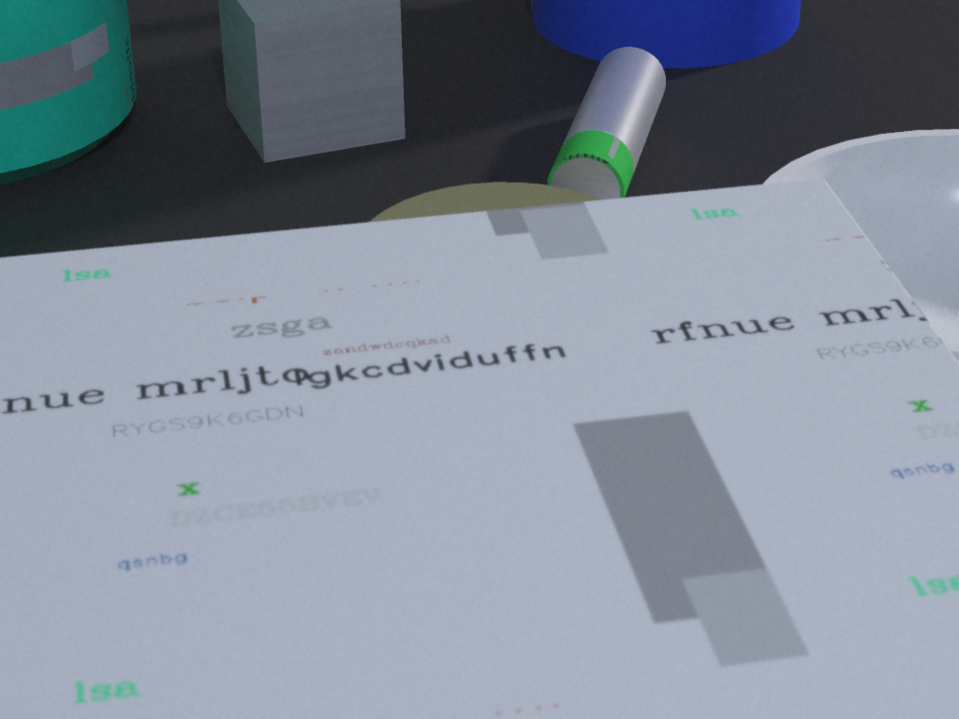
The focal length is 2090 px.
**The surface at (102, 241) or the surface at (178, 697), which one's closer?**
surface at (178, 697)

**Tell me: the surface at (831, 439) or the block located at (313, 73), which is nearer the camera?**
surface at (831, 439)

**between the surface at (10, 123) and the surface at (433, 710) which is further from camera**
surface at (10, 123)

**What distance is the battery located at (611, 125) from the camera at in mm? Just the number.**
497

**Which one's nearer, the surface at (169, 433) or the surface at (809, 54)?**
surface at (169, 433)

